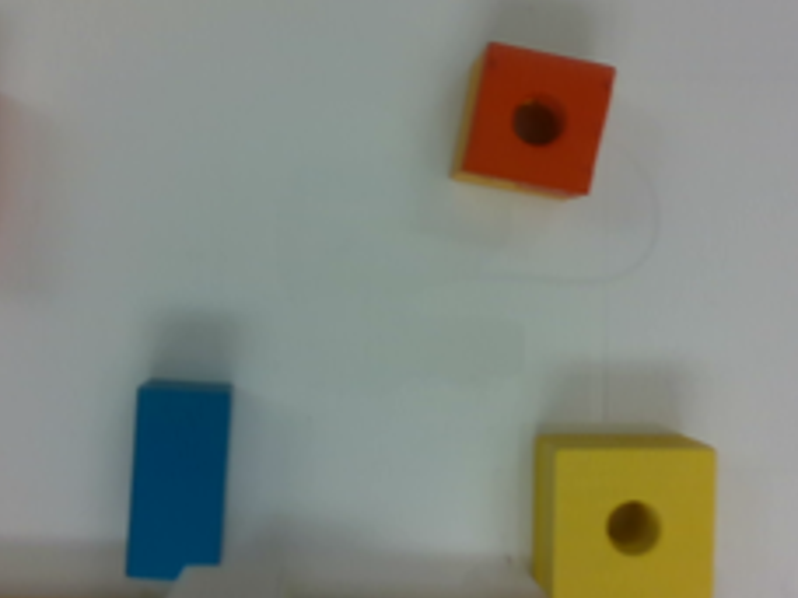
To place the blue block @ x=183, y=442 at the yellow block @ x=624, y=501, which direction across the image would it travel, left or right?
right

For reaching the blue block @ x=183, y=442, does the orange holed block @ x=537, y=113 go up or down in the picture?
down

To get to the orange holed block @ x=537, y=113, must the blue block @ x=183, y=442 move right or left in the picture?
right

Given a 100 mm finger opening, is the orange holed block @ x=537, y=113 narrow enough? Return a boolean.
true

Which direction on screen, down or up, brings the yellow block @ x=624, y=501 to the orange holed block @ x=537, y=113?
up

